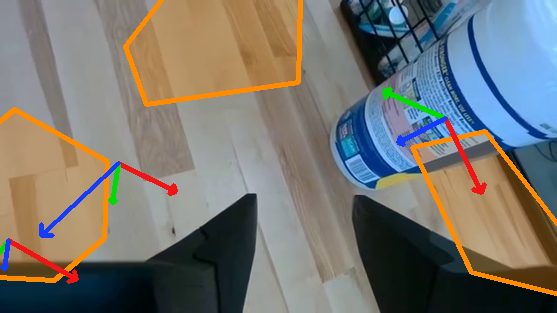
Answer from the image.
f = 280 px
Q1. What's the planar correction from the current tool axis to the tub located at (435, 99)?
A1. 0.107 m right; 0.022 m up

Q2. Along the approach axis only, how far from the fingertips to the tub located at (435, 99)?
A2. approx. 0.118 m

